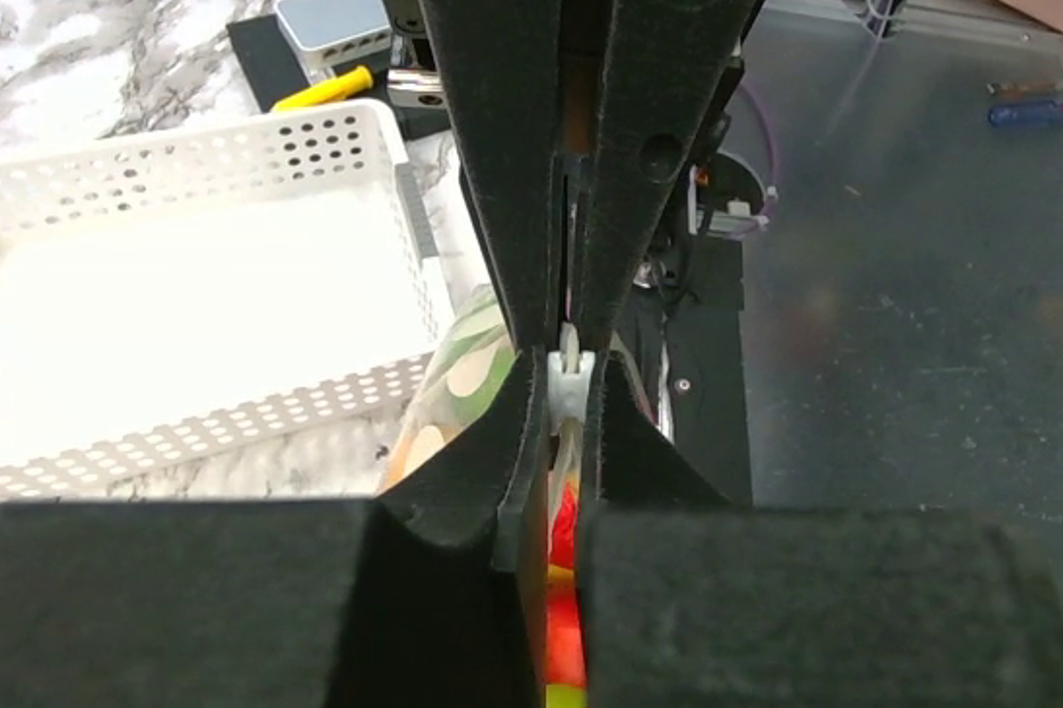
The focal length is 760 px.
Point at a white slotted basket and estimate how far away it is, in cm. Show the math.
Position in the image: (205, 292)
Opposite edges: (173, 131), (223, 448)
Span in pixels = √((223 − 173)² + (448 − 131)²) = 321 px
Physical span ≈ 21.4 cm
Depth = focal length × physical span / span in pixels = 760 × 21.4 / 321 = 50.7 cm
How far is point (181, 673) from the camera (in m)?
0.029
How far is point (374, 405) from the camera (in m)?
0.502
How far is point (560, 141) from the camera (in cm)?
13.2
